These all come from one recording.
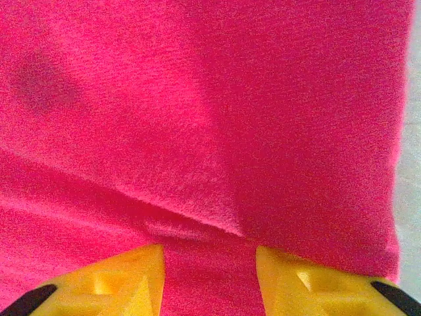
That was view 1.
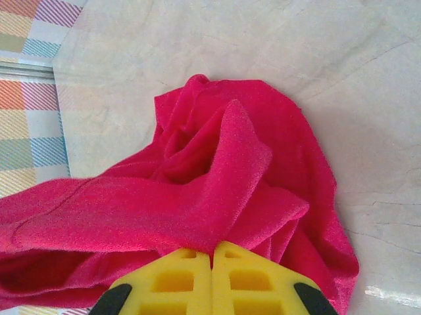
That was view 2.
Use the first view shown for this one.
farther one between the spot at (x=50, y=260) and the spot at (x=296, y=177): the spot at (x=50, y=260)
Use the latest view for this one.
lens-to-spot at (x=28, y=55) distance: 70.7 centimetres
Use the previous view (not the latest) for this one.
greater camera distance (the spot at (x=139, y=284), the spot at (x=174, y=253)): the spot at (x=174, y=253)
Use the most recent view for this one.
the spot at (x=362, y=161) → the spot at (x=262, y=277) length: 18.2 centimetres
